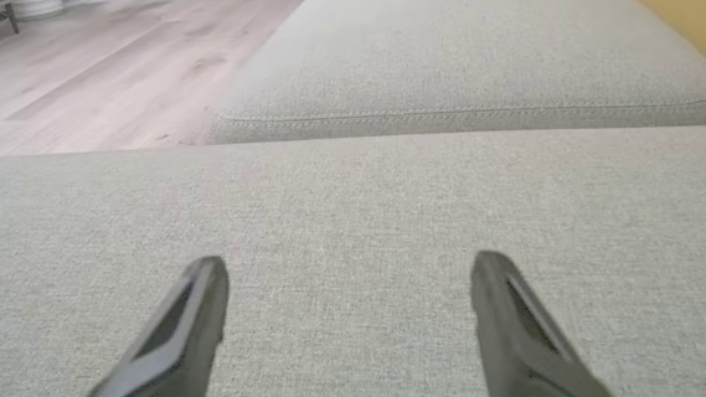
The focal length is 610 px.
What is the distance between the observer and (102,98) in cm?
186.5

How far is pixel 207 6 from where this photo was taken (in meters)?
3.100

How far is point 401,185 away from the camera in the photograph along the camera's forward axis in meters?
0.358

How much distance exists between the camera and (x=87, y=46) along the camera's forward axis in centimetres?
252.1

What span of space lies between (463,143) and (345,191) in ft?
0.386

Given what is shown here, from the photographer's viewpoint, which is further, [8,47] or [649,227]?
[8,47]

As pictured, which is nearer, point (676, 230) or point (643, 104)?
point (676, 230)

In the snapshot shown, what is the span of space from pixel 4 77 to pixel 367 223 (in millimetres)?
2359

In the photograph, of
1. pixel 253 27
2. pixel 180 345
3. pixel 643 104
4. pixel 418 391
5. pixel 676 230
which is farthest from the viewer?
pixel 253 27

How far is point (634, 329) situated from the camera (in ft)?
0.776

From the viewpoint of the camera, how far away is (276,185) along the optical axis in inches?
14.65

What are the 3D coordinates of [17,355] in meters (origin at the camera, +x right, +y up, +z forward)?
(-0.141, -0.066, 0.250)

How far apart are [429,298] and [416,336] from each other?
0.080ft

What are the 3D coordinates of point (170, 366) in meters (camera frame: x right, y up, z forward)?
(-0.024, -0.023, 0.080)

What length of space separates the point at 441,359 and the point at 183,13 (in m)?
3.033

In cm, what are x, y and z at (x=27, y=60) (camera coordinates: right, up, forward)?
(-129.4, 55.1, 242.1)

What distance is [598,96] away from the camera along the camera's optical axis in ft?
1.912

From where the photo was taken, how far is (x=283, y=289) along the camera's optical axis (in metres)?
0.272

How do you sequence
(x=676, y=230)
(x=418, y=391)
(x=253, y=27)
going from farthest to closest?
(x=253, y=27), (x=676, y=230), (x=418, y=391)

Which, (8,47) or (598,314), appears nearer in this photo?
(598,314)

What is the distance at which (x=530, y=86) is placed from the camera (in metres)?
0.601

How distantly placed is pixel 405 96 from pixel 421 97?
0.053 feet

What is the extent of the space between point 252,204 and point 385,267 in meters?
0.102
